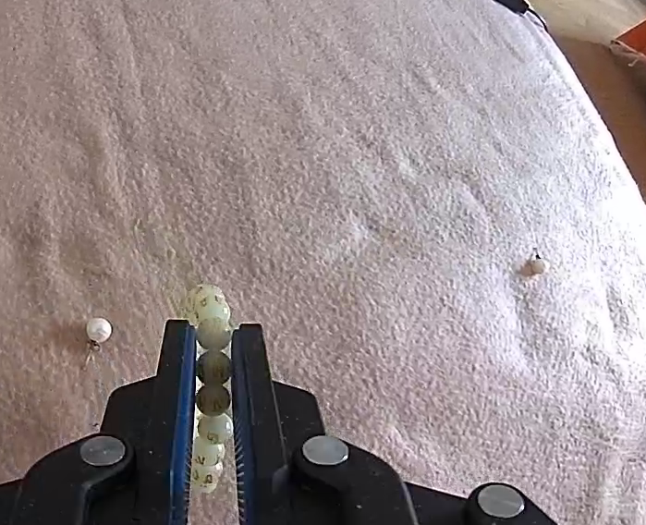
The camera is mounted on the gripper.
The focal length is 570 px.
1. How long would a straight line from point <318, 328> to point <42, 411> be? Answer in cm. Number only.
11.1
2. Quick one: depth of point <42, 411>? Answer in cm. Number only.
16.3
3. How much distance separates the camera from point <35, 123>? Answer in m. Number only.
0.199
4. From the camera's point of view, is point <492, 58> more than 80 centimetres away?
no
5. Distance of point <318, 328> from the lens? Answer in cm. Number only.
23.0
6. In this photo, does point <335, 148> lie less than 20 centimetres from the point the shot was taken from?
no
